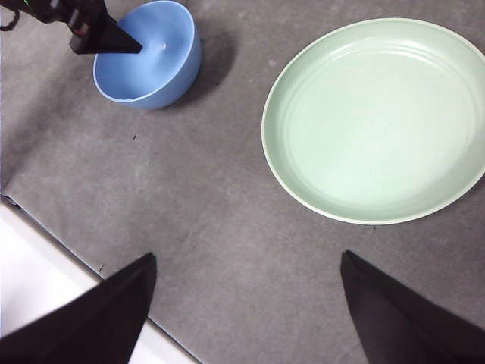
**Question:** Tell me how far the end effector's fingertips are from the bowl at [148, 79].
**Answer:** approx. 37.9 centimeters

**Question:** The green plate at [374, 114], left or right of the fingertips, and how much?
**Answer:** right by 11.9 centimeters

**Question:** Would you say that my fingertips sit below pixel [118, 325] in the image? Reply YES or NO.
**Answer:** NO

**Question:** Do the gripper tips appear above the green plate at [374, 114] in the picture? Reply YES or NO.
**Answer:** NO

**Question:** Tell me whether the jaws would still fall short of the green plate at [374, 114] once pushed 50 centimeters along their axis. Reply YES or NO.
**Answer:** NO

